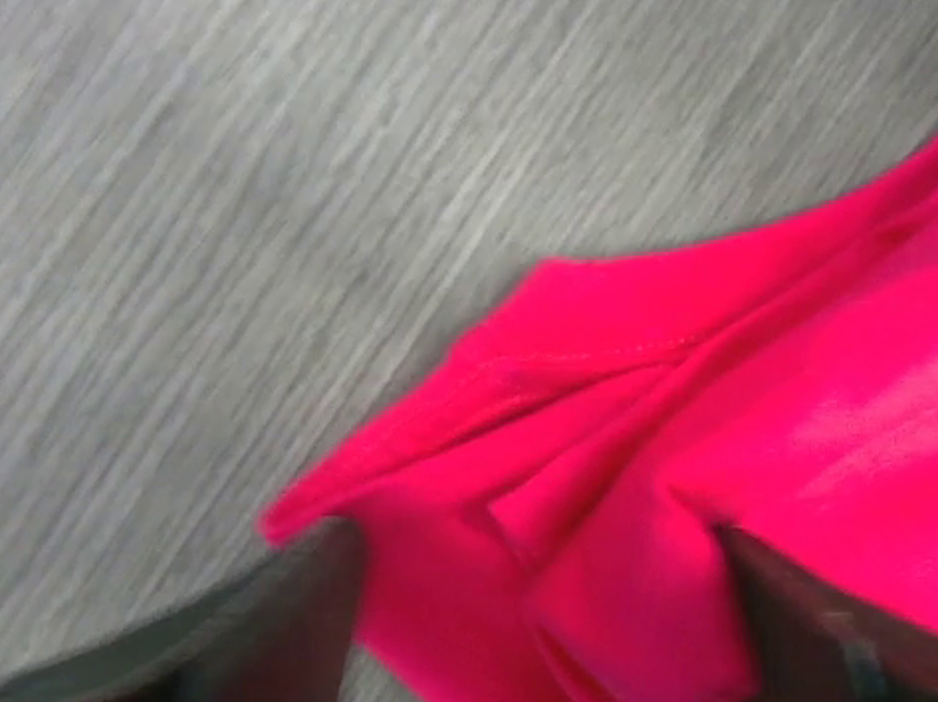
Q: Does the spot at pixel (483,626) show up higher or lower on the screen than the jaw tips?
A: lower
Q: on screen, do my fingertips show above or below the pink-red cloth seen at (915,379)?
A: below
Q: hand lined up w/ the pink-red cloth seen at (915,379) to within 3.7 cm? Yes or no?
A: no
